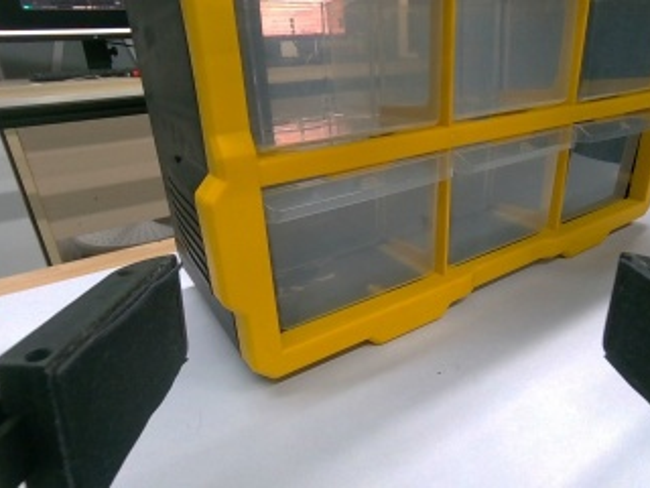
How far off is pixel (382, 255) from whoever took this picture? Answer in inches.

10 inches.

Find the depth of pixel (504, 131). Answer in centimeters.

27 centimeters.

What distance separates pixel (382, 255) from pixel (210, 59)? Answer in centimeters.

14 centimeters.

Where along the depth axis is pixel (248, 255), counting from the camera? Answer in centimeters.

20 centimeters.

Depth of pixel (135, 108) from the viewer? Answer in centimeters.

96 centimeters.

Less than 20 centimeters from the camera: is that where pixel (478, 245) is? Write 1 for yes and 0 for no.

0

